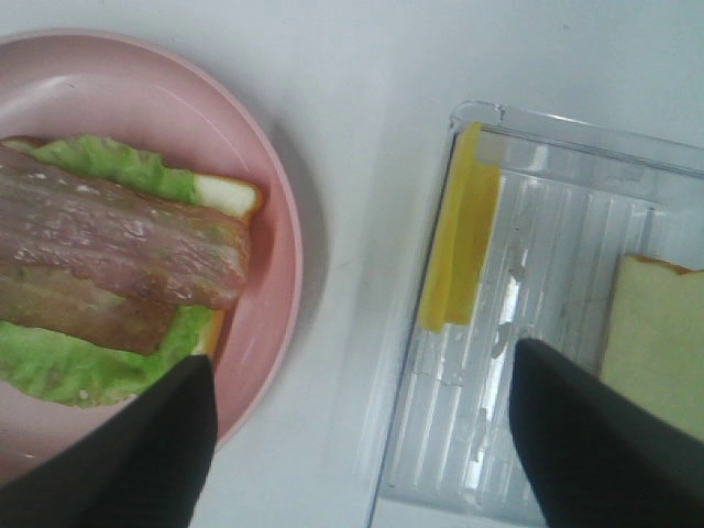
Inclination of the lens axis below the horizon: 88°
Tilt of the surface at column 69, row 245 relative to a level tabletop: 4°
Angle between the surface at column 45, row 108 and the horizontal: 9°
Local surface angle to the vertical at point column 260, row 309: 43°
